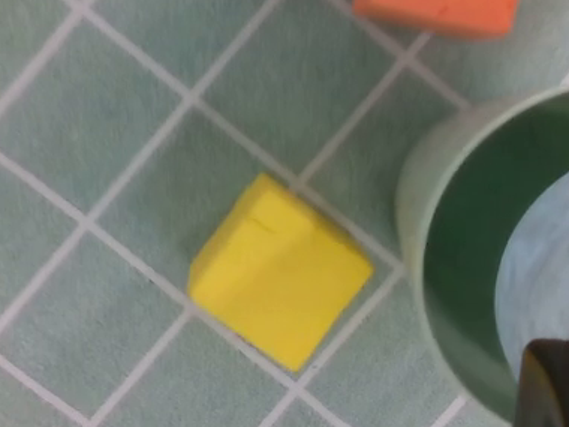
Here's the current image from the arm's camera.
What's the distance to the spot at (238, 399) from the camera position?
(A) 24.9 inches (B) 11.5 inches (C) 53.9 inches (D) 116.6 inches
B
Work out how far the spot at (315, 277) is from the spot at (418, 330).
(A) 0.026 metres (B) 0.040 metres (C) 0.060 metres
C
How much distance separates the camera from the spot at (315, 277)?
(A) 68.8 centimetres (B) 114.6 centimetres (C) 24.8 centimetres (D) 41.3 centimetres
C
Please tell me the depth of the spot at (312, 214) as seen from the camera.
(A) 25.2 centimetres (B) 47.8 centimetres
A
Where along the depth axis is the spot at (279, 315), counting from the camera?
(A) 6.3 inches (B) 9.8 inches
B
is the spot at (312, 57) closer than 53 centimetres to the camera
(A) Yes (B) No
A
